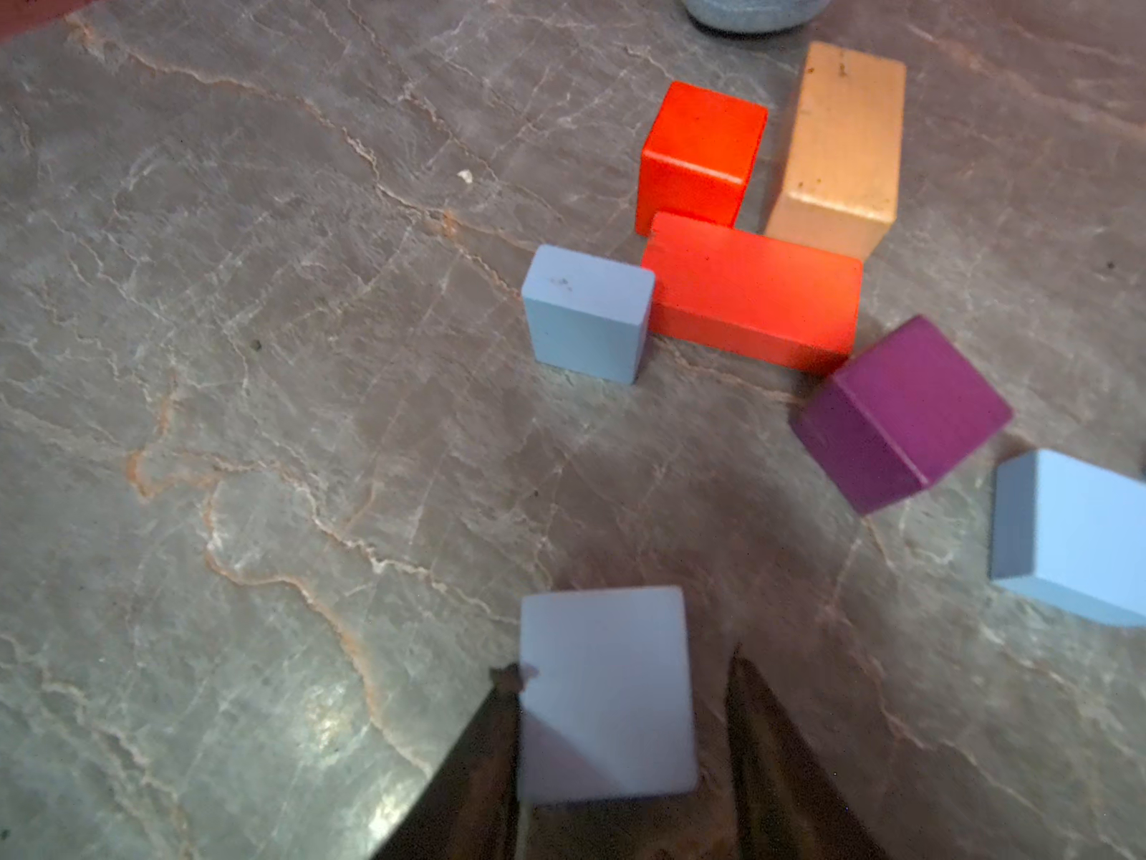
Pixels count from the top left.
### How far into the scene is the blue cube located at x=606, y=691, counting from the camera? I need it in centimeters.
8.1 centimeters

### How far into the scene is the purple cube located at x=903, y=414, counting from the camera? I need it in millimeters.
102 millimeters

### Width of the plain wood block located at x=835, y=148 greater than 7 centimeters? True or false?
False

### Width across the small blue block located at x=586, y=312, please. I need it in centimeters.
2.9 centimeters

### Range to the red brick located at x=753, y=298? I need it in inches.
5.0 inches

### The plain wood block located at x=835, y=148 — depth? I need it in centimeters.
12.9 centimeters

